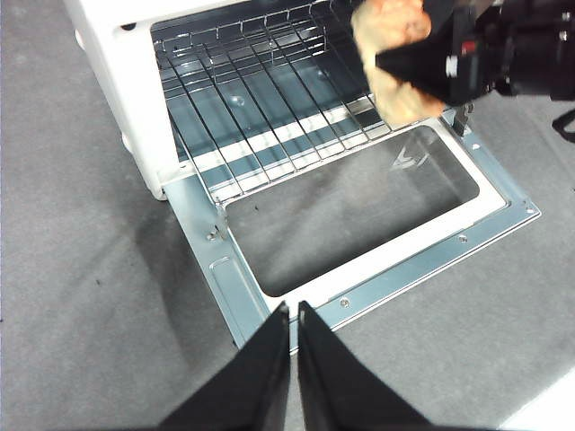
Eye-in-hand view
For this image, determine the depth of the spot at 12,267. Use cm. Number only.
32.7
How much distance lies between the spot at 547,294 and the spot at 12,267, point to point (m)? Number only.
0.466
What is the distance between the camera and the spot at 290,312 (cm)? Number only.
10.8
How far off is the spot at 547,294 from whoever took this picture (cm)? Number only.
38.3
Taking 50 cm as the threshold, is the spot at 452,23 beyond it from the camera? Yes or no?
no
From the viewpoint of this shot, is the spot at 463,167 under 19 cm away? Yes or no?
no
